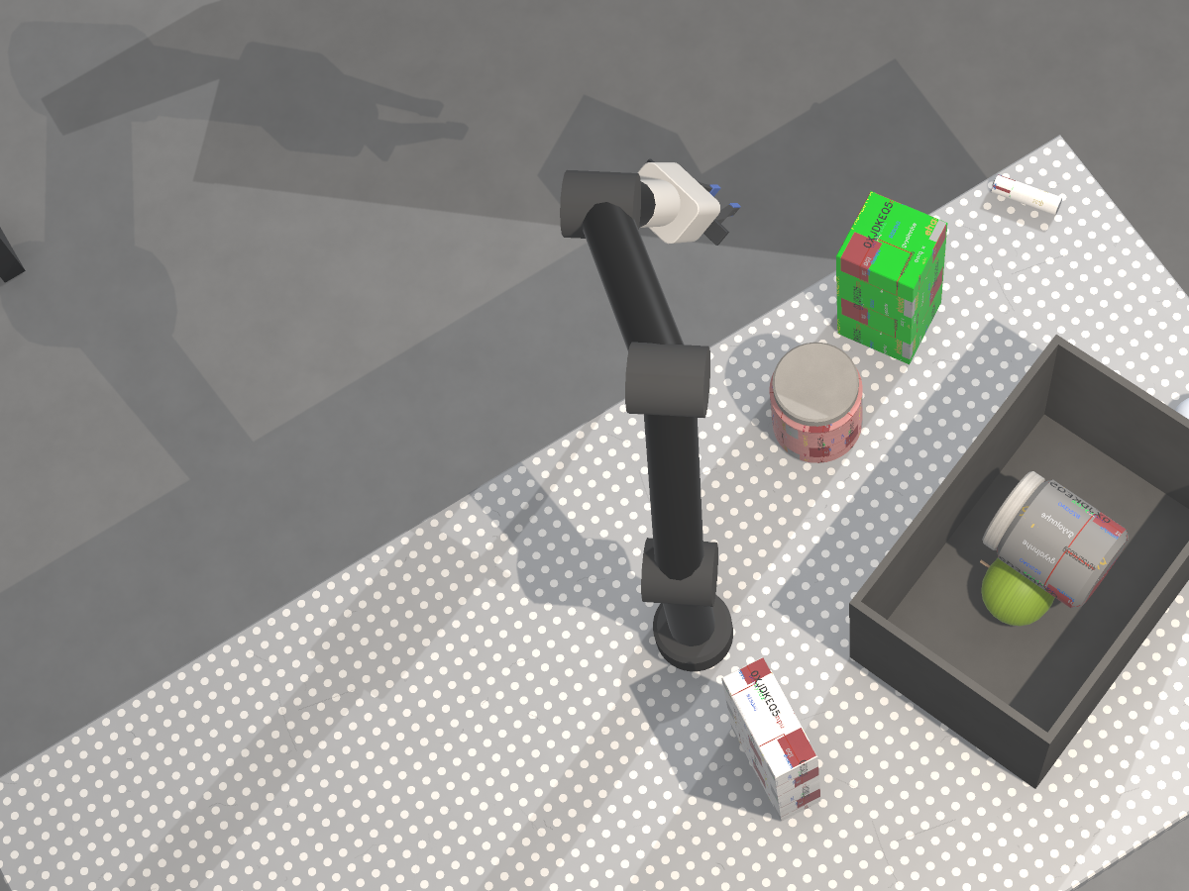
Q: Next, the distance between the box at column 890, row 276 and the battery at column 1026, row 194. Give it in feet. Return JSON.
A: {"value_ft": 0.8}
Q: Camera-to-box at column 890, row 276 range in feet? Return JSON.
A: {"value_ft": 6.9}
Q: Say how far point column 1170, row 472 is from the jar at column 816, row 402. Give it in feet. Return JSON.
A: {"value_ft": 1.0}
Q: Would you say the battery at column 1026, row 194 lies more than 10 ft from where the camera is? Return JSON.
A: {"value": false}
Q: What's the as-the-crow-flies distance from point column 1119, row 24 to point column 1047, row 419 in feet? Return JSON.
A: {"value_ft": 3.7}
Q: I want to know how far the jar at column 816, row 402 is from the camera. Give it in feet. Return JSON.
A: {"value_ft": 7.0}
